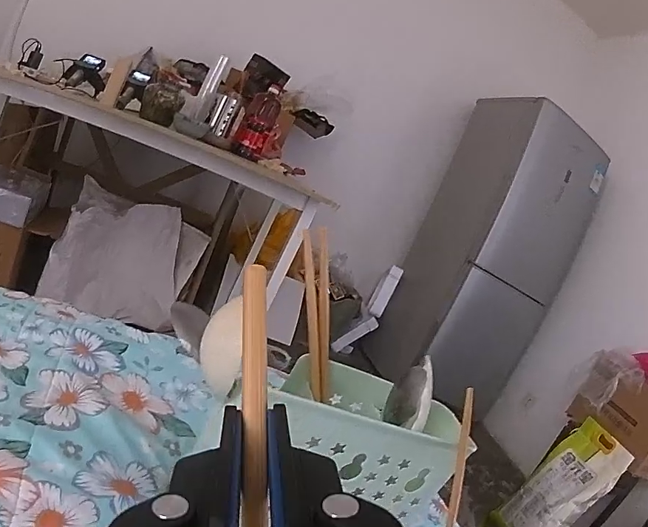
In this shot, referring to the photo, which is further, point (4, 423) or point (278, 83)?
point (278, 83)

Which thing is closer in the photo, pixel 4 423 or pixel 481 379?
pixel 4 423

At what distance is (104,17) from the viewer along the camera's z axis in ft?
6.153

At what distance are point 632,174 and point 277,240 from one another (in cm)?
193.9

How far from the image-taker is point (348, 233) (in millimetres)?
2425

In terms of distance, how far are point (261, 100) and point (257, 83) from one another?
404 mm

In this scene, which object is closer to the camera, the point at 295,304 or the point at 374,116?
the point at 295,304

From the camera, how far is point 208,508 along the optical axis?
0.236 ft

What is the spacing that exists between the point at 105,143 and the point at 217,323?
1.829 m

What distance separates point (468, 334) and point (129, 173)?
5.807ft

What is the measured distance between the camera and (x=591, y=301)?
2024 millimetres

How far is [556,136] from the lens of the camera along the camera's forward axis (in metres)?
1.902

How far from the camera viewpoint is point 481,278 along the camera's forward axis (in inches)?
78.89

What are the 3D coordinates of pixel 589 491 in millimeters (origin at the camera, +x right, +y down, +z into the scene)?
(914, 704, 1174)

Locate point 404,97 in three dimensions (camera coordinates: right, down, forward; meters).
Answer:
(0.454, -0.896, 2.331)

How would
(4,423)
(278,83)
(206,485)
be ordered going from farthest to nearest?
(278,83), (4,423), (206,485)

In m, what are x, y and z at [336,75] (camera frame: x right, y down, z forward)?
(0.089, -0.975, 2.217)

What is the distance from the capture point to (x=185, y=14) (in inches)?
77.54

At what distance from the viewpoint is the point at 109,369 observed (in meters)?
0.364

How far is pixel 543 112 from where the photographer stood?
185.8 cm

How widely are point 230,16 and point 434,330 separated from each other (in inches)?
71.74

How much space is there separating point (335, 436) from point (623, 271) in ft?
7.314

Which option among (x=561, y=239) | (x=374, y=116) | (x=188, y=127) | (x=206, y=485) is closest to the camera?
(x=206, y=485)
